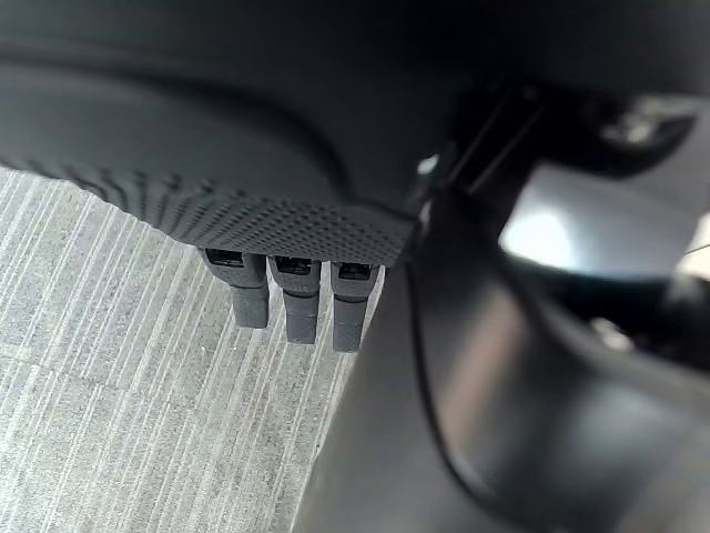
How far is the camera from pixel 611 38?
0.132 ft

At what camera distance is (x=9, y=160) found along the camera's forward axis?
0.06 m

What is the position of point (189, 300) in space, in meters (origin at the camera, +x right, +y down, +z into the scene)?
(-0.220, 0.025, 0.407)

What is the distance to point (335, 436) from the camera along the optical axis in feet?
0.27

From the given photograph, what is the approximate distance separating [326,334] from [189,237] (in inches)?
13.82

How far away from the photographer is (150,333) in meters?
0.40

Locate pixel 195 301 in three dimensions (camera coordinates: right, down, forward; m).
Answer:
(-0.212, 0.027, 0.408)

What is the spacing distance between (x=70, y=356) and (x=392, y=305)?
0.47 metres

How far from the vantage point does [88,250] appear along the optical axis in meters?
0.39

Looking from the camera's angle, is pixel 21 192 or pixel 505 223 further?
pixel 21 192

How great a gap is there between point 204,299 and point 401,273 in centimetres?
39.8

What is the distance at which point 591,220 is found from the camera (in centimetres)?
5.5

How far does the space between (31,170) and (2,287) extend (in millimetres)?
465

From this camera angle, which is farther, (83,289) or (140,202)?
(83,289)

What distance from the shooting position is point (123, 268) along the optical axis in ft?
1.30

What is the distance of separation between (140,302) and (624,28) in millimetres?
471

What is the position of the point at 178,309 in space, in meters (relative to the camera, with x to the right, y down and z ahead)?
(-0.231, 0.036, 0.404)

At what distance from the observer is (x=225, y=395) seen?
1.315ft

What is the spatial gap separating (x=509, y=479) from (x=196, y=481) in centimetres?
44.2

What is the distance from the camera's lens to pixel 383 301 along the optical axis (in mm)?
76

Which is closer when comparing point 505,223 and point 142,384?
point 505,223
